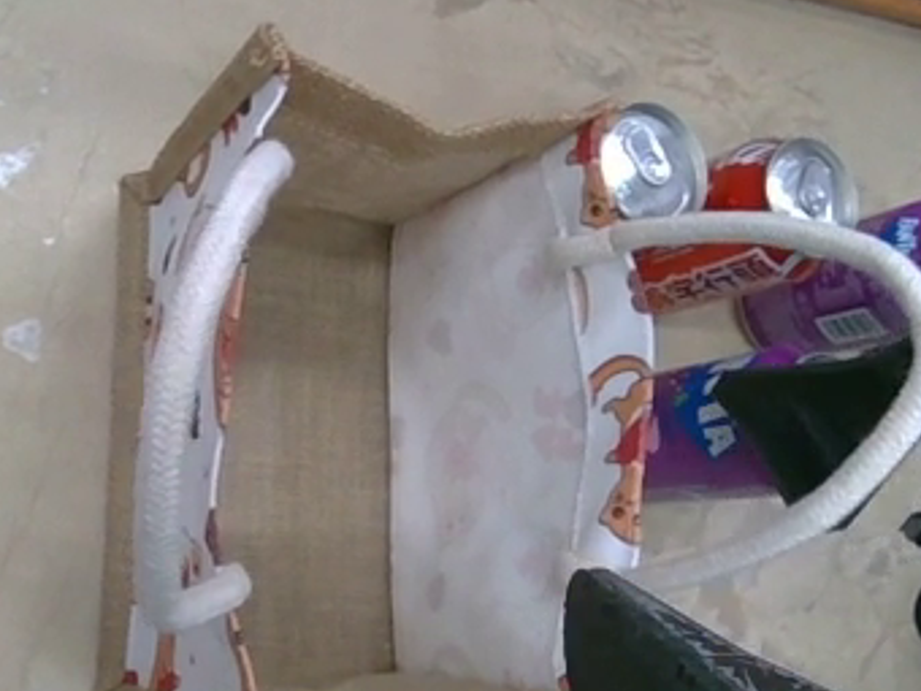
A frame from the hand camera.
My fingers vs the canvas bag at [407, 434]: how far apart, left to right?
Right by 53 mm.
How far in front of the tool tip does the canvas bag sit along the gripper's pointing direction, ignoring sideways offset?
226 mm.
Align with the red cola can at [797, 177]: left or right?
Right.
